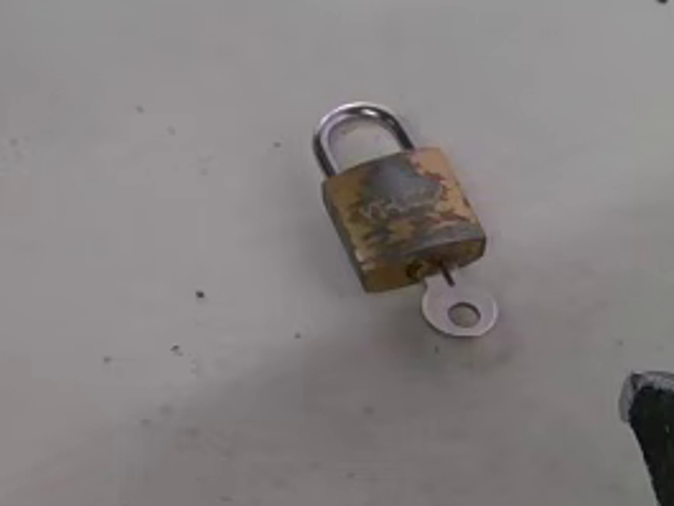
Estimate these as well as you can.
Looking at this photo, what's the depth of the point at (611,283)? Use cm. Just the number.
19.6
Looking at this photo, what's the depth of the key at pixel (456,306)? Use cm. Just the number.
19.3
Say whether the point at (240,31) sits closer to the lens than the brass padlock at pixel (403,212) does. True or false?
false
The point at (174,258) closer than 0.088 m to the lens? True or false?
false
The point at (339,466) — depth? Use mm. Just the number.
173
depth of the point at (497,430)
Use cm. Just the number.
17.6
